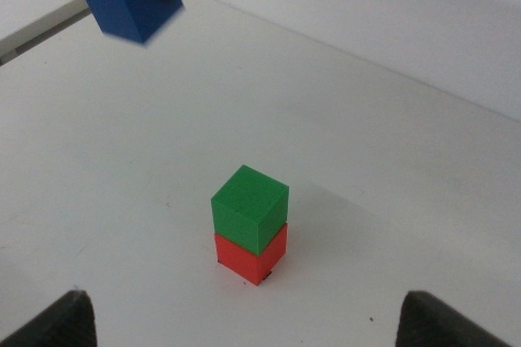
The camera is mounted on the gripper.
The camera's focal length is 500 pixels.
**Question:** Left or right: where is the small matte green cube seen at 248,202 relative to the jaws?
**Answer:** right

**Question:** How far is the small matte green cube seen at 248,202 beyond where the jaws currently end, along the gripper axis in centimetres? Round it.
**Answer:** 30 centimetres

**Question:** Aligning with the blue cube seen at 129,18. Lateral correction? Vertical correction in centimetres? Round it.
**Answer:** left 7 centimetres / up 7 centimetres

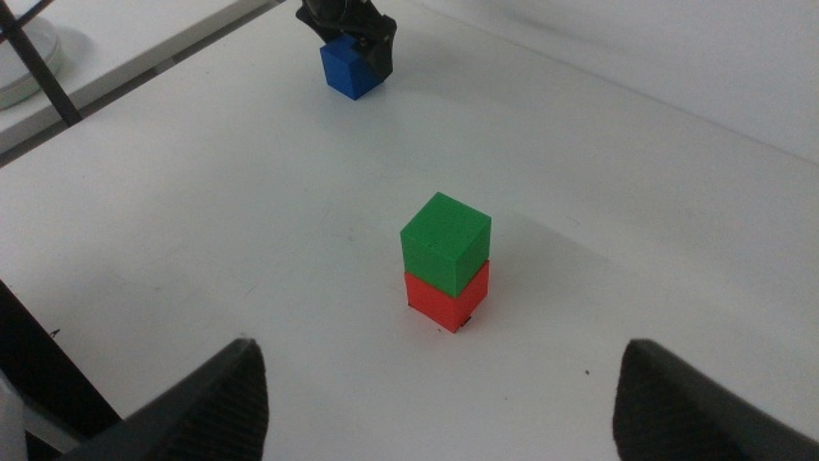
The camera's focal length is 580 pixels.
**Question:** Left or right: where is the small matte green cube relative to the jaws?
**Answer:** right

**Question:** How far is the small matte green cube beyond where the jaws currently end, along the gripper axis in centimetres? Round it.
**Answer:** 30 centimetres

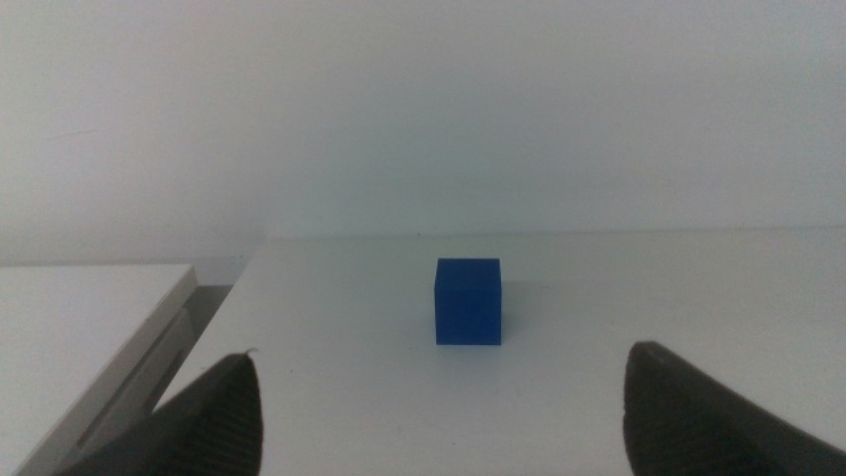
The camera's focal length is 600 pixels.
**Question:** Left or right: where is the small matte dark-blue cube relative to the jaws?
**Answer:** right

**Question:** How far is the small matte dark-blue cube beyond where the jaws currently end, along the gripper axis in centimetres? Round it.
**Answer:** 30 centimetres

